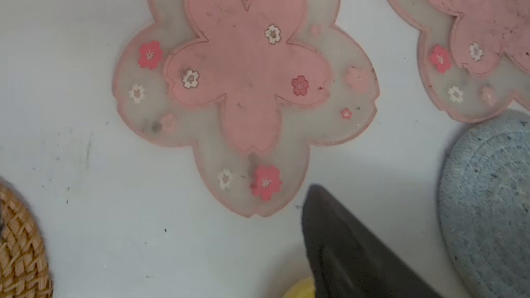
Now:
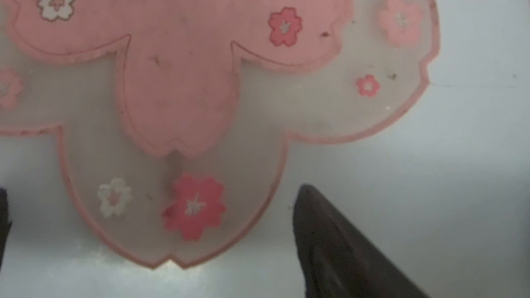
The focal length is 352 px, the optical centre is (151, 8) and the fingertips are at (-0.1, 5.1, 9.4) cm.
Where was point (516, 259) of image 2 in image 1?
[428, 229]
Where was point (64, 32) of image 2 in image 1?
[195, 93]
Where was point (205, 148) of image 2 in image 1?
[268, 151]
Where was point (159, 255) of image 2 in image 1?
[250, 210]
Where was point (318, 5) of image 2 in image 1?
[315, 73]
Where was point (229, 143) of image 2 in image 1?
[279, 147]
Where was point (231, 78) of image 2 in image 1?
[276, 113]
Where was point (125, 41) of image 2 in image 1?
[223, 97]
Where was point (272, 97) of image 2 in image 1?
[297, 122]
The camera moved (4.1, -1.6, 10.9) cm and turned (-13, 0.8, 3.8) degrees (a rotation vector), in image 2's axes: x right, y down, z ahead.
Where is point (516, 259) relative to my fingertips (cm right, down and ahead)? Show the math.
Same point in image 1: (428, 229)
Lens distortion: small
Without the rotation = (428, 229) rotated by (13, -0.8, -3.8) degrees = (404, 113)
Shift in y = 113 - 259 = -146 px
Pixels from centre = 113 - 8 = 105 px
Depth = (focal length * move down - pixels from centre * move ahead) / shift = (352 * (-1.6) - 105 * 10.9) / (-146) = (-563.2 - 1144.5) / (-146) = -1707.7 / (-146) = 11.7 cm
Right of the camera ≈ 12.2 cm
Down from the camera ≈ 7.8 cm
Offset = (right, down, depth) - fingertips = (12.2, 7.8, 11.7) - (-0.1, 5.1, 9.4) = (12.3, 2.7, 2.3) cm
Would the fingertips close on that exact spot? no
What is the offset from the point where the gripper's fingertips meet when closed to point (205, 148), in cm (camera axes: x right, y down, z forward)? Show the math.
Same point in image 1: (268, 151)
Lens distortion: small, but non-square pixels can throw off triangulation
Depth by eye ≈ 10.3 cm
Right of the camera ≈ 1.6 cm
Down from the camera ≈ 3.8 cm
Offset = (right, down, depth) - fingertips = (1.6, 3.8, 10.3) - (-0.1, 5.1, 9.4) = (1.7, -1.3, 0.9) cm
Would the fingertips close on that exact spot? maybe
